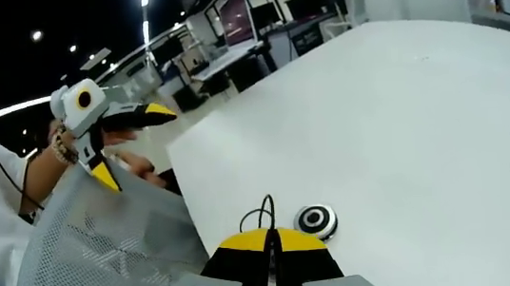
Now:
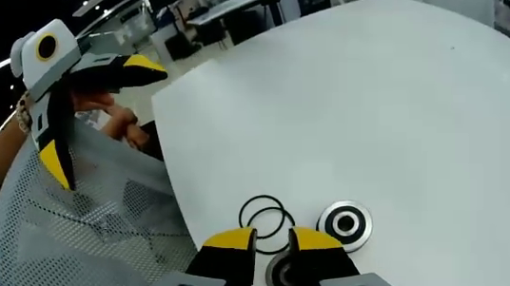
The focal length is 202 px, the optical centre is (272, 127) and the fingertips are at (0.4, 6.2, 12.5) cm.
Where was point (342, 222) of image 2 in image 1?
[310, 217]
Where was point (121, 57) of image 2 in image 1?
[141, 105]
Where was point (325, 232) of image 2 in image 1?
[300, 228]
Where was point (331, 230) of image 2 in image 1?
[302, 224]
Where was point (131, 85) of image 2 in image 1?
[152, 124]
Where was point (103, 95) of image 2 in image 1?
[129, 133]
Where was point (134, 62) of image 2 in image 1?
[153, 109]
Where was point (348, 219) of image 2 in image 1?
[316, 214]
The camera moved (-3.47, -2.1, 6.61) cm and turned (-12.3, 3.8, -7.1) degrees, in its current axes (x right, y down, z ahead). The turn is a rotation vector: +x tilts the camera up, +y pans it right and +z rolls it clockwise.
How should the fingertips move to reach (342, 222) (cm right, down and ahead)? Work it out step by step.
Match in image 1: (310, 217)
Lens distortion: too large to triangulate
Estimated depth ≈ 13.4 cm
Right of the camera ≈ 5.2 cm
Down from the camera ≈ 7.2 cm
Offset = (right, down, depth) - fingertips = (5.2, 7.2, 13.4) - (0.4, 6.2, 12.5) = (4.8, 1.0, 0.9) cm
If I closed now, would that point be between the fingertips? maybe
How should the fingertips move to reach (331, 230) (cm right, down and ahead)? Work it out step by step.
Match in image 1: (302, 224)
Lens distortion: large, but it has little effect on this depth
With the camera's turn undone = (302, 224) rotated by (12.3, -3.8, 7.1) degrees = (278, 176)
Disparity in y = 176 - 230 = -54 px
Pixels from centre = 176 - 127 = 49 px
Depth = (focal length · move down - pixels from centre · move ahead) / disparity = (202 · (-2.1) - 49 · 6.61) / (-54) = (-424.2 - 323.89) / (-54) = -748.09 / (-54) = 13.9 cm
Right of the camera ≈ 4.6 cm
Down from the camera ≈ 8.1 cm
Offset = (right, down, depth) - fingertips = (4.6, 8.1, 13.9) - (0.4, 6.2, 12.5) = (4.2, 1.9, 1.4) cm
If I closed now, would that point be between the fingertips? no
